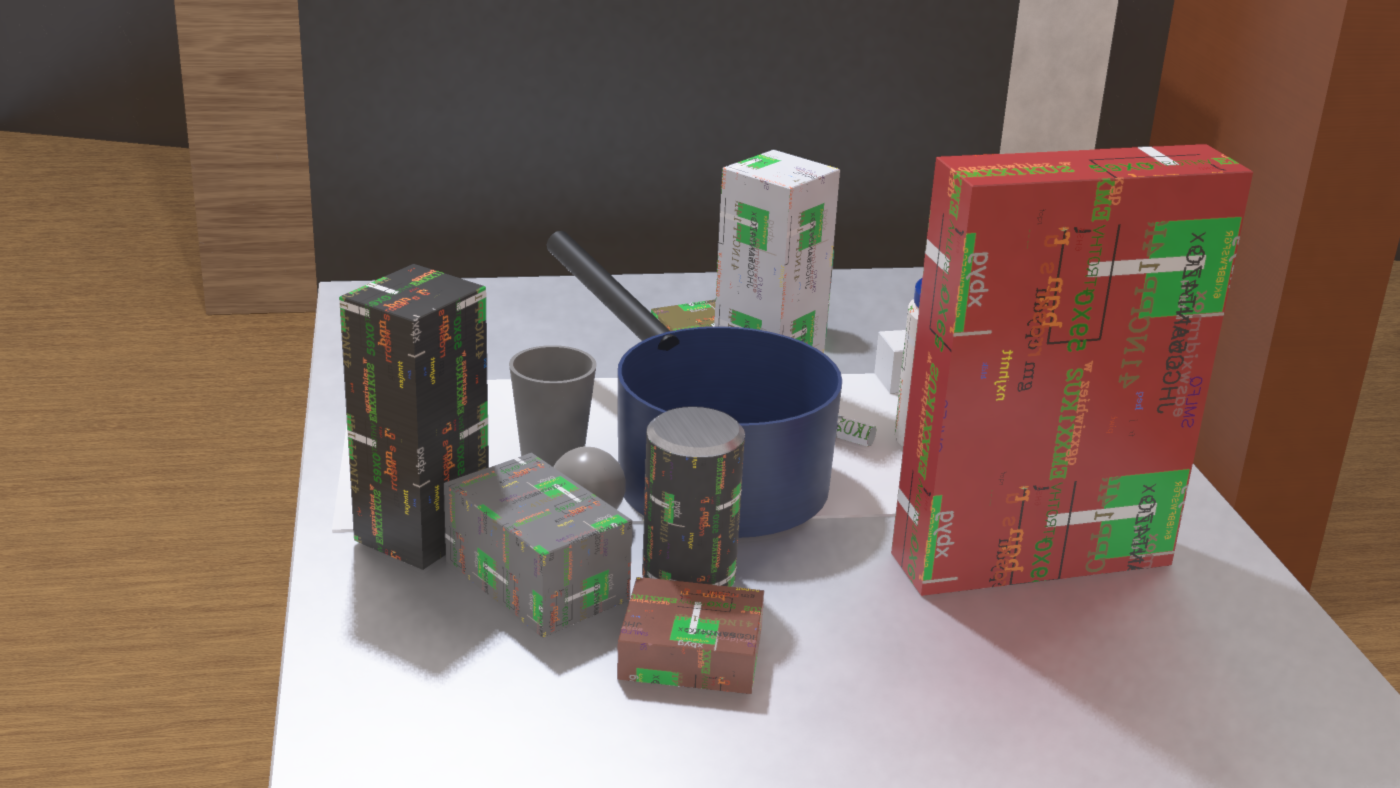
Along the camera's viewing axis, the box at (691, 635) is 1027 millimetres out.
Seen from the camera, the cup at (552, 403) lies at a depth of 1206 millimetres.
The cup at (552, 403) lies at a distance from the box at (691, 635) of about 253 millimetres.
